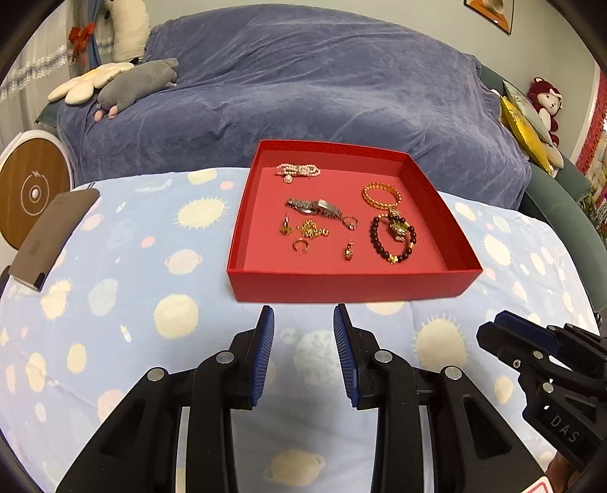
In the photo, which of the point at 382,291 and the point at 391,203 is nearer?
the point at 382,291

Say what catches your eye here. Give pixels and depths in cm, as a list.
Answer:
- shiny metal watch (313, 207): 28.4 cm
- matt red card box (353, 283): 18.7 cm

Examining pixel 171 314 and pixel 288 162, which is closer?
pixel 171 314

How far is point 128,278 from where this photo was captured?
0.669ft

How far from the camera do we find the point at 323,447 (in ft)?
0.433

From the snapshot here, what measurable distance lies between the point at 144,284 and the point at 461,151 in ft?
3.330

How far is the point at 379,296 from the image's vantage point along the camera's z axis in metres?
0.209

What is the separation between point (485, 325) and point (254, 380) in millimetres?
137

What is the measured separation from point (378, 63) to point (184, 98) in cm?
88.8

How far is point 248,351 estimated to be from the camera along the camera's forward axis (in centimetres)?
8.4

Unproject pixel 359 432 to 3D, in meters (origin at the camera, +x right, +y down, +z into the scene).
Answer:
(0.042, 0.137, 0.140)

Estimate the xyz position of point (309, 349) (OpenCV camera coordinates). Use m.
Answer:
(0.004, 0.078, 0.185)

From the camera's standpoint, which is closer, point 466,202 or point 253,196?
point 253,196

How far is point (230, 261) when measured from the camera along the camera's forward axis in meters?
0.175

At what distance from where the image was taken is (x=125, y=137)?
60.9 centimetres

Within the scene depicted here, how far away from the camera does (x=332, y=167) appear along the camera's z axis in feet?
1.185

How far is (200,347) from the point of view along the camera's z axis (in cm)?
17.4

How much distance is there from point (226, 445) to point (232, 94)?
3.096 feet
